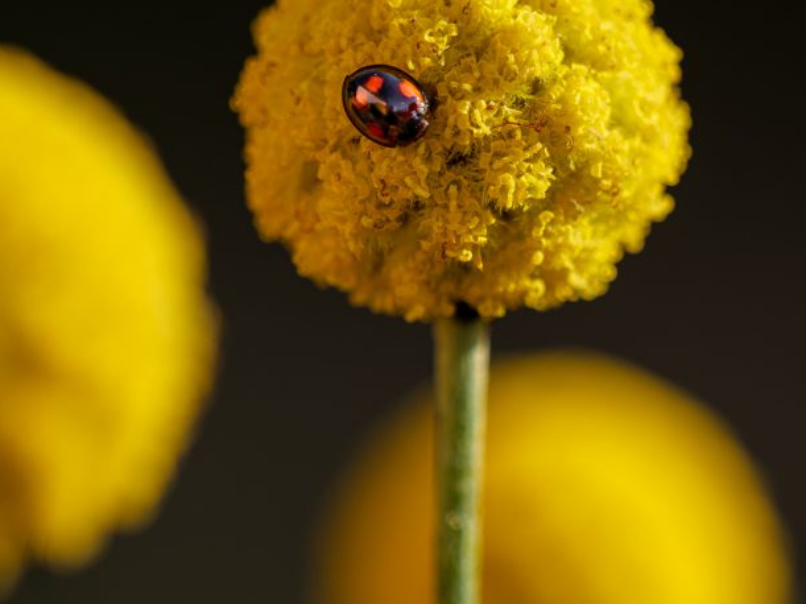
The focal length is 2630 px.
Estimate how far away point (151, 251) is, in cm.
18.5
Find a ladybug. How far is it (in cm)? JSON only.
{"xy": [387, 104], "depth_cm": 12.7}
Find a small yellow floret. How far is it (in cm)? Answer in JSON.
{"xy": [492, 132], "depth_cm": 12.8}
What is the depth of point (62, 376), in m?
0.179
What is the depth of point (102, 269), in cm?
17.9
